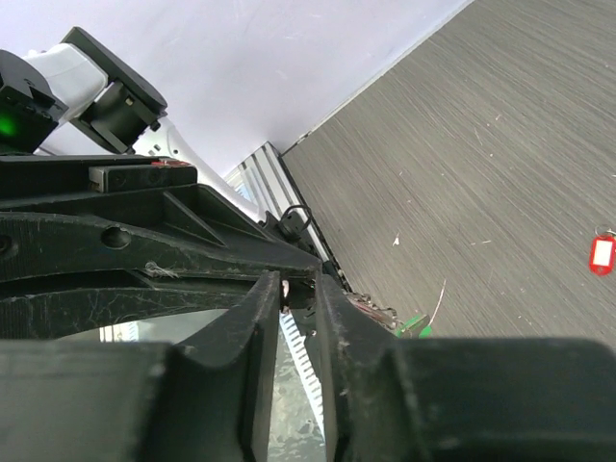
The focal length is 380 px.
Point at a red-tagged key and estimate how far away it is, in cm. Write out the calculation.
Location: (603, 244)
Edges: (599, 275), (605, 234)
Size in pixels = √((605 − 599)² + (275 − 234)²) = 41 px
Real size ≈ 5.0 cm
Distance from the camera = focal length × real size ÷ size in pixels = 380 × 5.0 ÷ 41 = 46.3 cm
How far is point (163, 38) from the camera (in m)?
0.62
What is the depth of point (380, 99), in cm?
72.0
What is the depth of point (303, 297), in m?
0.16
